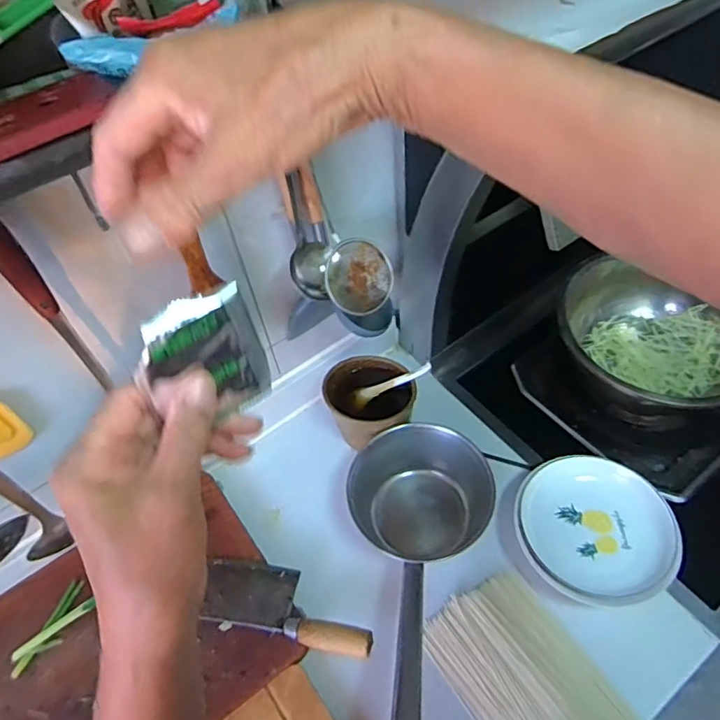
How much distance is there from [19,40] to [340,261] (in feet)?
1.186

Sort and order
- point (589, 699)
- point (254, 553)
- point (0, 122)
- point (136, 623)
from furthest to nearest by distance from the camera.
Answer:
1. point (254, 553)
2. point (589, 699)
3. point (0, 122)
4. point (136, 623)

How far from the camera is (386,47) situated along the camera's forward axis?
8.12 inches

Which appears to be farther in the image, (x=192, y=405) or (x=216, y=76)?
(x=192, y=405)

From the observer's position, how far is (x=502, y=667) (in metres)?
0.630

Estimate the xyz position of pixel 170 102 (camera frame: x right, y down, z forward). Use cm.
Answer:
(-7.7, -10.5, 22.8)

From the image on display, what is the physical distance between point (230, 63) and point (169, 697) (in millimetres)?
285

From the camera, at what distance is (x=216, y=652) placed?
65.6 cm

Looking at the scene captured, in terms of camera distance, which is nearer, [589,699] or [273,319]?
[589,699]

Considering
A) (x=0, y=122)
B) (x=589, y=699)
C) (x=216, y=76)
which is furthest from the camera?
(x=589, y=699)

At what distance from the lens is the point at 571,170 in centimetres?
23.0

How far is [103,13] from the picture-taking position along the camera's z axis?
368 mm

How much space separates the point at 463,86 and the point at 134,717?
1.004 ft

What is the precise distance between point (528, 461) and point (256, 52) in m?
0.699

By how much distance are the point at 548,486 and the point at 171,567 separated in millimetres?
583

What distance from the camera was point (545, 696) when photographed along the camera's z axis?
0.609 metres

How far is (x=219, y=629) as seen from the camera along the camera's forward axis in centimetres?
66.6

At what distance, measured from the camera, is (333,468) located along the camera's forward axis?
2.722 feet

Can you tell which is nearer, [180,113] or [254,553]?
[180,113]

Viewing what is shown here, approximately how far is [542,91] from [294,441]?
69.9 centimetres

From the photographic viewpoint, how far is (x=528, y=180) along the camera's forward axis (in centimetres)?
24.5

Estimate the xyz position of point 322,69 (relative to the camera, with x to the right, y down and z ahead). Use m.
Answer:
(-0.014, -0.108, 0.208)

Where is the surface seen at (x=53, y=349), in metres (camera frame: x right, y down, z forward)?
(-0.306, -0.010, 0.556)
